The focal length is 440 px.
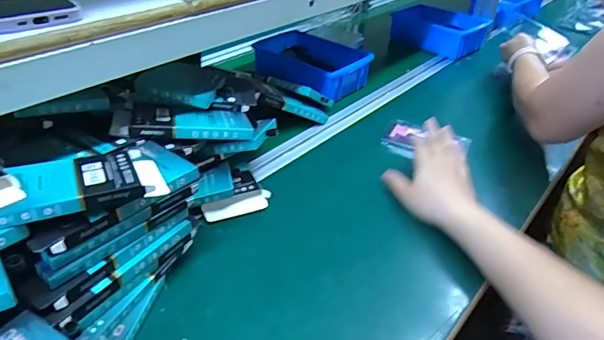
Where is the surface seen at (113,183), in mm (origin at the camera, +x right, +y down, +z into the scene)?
(-151, 11, 355)

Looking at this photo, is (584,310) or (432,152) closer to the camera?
(584,310)

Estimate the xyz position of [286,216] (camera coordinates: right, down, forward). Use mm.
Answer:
(-18, 55, 523)

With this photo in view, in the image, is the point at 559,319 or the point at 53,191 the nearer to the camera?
the point at 53,191

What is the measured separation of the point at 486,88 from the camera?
94.9 centimetres

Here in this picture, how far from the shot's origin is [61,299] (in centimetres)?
34.8

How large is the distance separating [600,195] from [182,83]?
0.556m

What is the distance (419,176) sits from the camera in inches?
21.33

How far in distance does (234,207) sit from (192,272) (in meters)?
0.104

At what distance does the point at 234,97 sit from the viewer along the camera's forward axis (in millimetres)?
557

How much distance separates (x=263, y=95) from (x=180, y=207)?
0.257 m

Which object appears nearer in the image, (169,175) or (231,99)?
(169,175)

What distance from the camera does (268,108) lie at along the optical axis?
2.092 ft

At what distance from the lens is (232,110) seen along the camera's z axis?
55.3 centimetres

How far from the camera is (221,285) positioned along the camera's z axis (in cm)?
43.8

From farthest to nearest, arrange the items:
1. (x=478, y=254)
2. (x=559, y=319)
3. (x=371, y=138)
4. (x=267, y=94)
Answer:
(x=371, y=138) > (x=267, y=94) > (x=478, y=254) > (x=559, y=319)

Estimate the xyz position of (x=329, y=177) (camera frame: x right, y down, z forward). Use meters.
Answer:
(0.038, 0.010, 0.609)

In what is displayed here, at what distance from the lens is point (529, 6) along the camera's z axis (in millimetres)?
1147

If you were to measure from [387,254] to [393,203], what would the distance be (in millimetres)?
80

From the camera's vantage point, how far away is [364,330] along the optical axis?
1.383 ft

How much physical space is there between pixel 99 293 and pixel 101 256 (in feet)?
0.099

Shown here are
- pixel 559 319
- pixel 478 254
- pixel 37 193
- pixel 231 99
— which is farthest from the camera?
pixel 231 99

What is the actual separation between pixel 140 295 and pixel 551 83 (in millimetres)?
537
